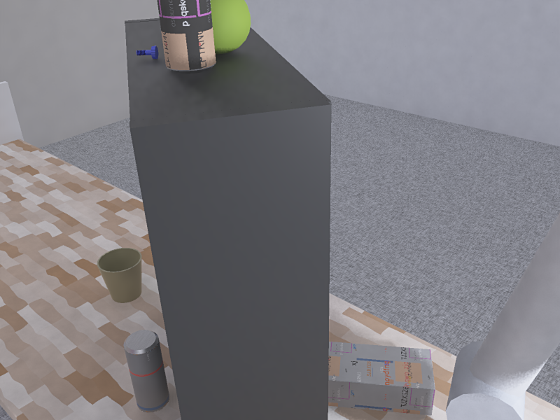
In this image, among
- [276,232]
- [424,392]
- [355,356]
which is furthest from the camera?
[355,356]

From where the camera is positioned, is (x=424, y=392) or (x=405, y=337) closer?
(x=424, y=392)

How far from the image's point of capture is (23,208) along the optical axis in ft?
4.982

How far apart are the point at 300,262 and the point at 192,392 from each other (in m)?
0.188

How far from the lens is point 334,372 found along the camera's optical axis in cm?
87.8

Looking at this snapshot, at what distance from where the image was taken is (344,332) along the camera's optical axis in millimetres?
1044

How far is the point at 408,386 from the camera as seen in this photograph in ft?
2.784

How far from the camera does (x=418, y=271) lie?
260.4 cm

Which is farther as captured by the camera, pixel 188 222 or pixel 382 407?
pixel 382 407

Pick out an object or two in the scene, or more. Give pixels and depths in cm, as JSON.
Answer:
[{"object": "cup", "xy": [122, 281], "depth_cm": 110.7}, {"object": "can", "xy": [147, 370], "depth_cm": 84.6}, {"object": "bolt", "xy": [151, 52], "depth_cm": 62.7}, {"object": "box", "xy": [381, 378], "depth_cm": 86.4}]

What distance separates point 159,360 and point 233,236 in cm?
43.1

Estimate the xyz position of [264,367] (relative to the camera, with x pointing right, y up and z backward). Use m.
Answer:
(-0.017, -0.170, -0.599)

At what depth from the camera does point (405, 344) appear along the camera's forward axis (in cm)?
101.1

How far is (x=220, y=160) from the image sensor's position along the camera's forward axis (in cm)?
47.3

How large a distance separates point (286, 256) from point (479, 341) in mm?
335

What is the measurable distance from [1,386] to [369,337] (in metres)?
0.653

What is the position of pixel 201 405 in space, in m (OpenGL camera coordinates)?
(-0.085, -0.212, -0.602)

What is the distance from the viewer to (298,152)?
0.487 metres
